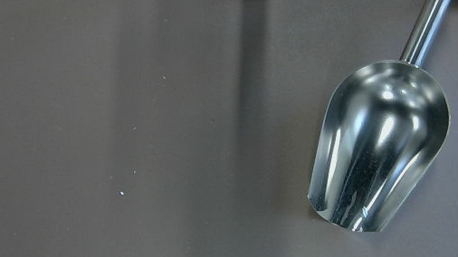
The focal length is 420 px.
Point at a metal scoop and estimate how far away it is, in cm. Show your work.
Location: (384, 130)
Endpoints: (365, 67), (448, 124)
Span in the image = √((448 − 365)² + (124 − 67)²) = 101 px
Real span ≈ 8.0 cm
Distance from the camera = focal length × real span ÷ span in the image = 420 × 8.0 ÷ 101 = 33.3 cm
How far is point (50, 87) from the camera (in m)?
0.422
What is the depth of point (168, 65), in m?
0.411
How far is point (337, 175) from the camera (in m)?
0.359
